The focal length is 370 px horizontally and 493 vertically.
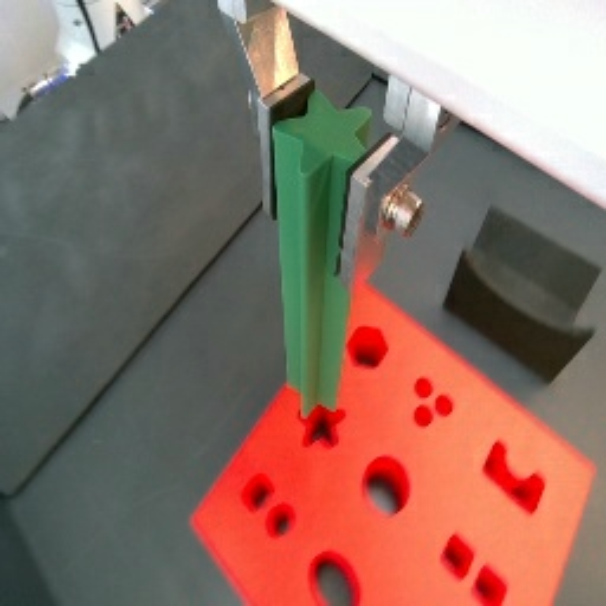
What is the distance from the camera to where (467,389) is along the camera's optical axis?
326 millimetres

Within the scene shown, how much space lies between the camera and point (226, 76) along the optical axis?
46.7 cm

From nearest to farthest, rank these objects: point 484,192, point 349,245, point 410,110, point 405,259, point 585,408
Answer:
point 410,110 → point 349,245 → point 585,408 → point 405,259 → point 484,192

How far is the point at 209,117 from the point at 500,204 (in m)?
0.380

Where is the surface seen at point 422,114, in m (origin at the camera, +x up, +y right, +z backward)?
(0.038, 0.033, -0.097)

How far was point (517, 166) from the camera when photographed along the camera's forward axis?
50.1 cm

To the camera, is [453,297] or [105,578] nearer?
[105,578]

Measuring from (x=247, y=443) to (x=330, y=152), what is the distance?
236 mm

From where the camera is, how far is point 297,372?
226mm

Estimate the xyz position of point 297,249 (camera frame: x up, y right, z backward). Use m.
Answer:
(0.018, 0.001, -0.159)

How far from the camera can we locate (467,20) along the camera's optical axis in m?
0.069

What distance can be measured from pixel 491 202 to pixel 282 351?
30.9 cm

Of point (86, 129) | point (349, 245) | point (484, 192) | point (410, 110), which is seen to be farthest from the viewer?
point (484, 192)

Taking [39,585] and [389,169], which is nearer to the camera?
[389,169]

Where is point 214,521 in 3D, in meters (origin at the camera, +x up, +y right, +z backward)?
(-0.130, -0.065, -0.296)

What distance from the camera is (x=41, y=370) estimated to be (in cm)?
36.9

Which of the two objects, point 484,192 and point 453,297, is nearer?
point 453,297

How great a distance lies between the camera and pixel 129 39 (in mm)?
408

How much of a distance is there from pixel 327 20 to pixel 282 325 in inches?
13.72

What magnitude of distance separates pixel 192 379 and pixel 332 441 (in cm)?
16.2

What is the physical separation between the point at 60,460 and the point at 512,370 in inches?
18.56

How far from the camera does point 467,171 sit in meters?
0.504

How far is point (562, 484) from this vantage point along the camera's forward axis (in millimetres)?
288
